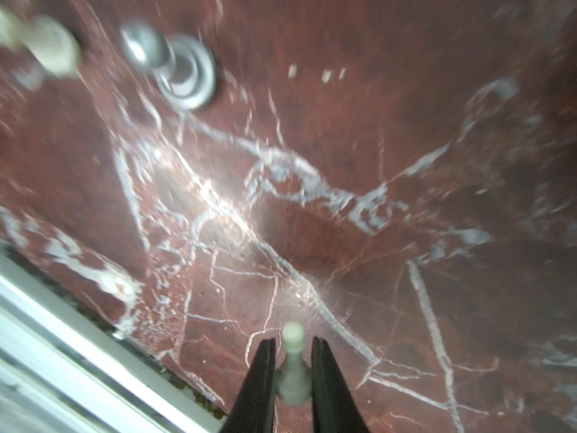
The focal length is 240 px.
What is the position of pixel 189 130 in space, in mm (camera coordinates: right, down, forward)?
(-46, -38, 115)

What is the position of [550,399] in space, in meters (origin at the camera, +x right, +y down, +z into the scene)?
(0.154, 0.100, 0.142)

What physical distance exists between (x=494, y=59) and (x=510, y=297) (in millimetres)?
110

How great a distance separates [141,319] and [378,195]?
0.145 m

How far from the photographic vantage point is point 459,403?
14.5 centimetres

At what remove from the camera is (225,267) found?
0.429ft

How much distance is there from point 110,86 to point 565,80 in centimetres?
20.2

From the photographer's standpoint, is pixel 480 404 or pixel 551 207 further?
pixel 480 404

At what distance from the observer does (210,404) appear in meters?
0.156

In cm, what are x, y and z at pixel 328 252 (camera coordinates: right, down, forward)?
(2.1, 1.7, 12.6)

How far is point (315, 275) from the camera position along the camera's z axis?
13.0 cm

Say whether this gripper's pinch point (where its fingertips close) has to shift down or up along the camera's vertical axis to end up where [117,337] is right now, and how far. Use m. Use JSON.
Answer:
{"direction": "down", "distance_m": 0.020}

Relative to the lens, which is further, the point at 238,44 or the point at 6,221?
the point at 6,221

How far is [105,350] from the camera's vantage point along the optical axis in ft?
0.484

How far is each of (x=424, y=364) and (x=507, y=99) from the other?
13.4 centimetres

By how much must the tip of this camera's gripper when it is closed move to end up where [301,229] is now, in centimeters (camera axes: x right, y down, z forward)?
(0.5, -4.3, 2.8)

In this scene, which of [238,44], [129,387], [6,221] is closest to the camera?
[238,44]

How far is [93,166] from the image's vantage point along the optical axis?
0.397 ft

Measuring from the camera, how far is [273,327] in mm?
138

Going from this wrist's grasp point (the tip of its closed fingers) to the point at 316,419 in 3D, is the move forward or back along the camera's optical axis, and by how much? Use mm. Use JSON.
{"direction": "back", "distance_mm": 25}

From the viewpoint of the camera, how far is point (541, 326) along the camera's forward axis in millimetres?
131

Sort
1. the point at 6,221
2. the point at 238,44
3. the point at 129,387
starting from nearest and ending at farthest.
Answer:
the point at 238,44, the point at 6,221, the point at 129,387

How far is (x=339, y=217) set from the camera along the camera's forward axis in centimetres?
12.2

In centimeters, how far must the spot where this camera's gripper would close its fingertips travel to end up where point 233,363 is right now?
6.7

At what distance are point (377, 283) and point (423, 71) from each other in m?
0.096
